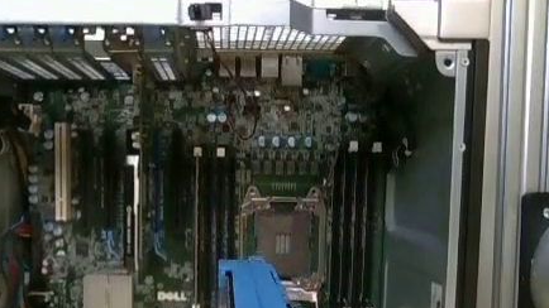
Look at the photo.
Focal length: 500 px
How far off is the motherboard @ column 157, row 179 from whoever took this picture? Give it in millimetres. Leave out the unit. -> 452
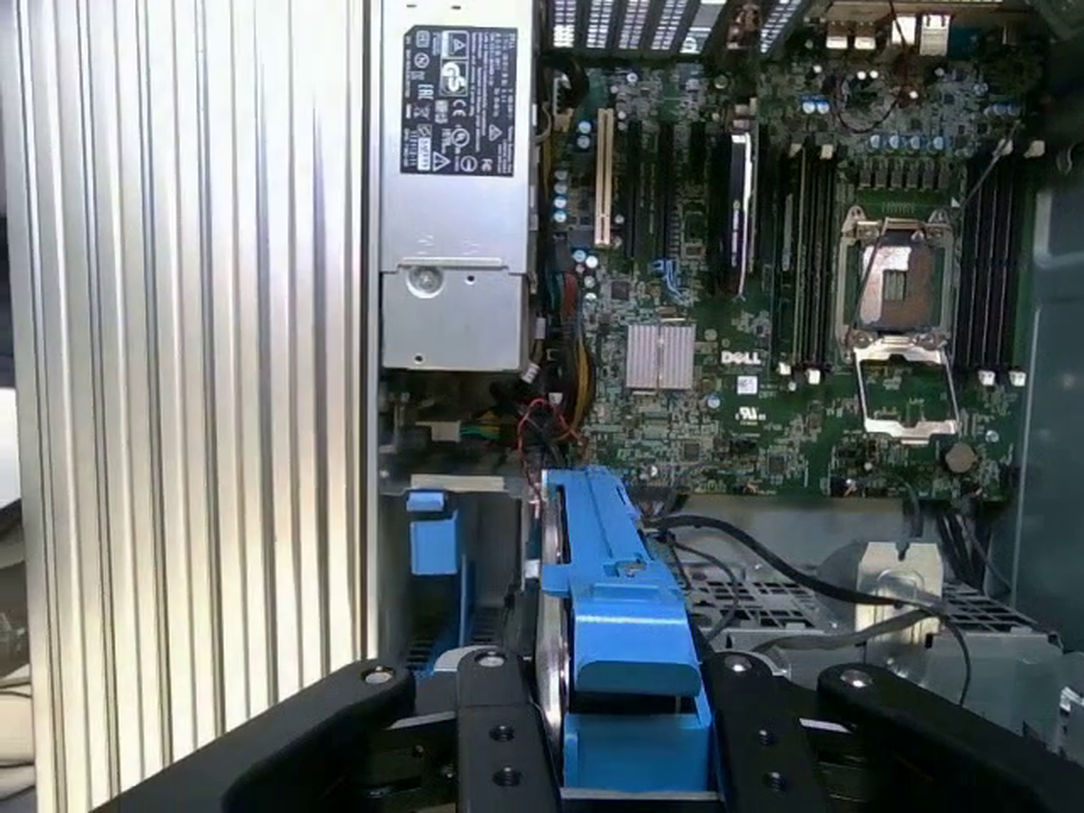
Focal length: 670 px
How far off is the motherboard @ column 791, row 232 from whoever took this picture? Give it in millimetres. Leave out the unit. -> 443
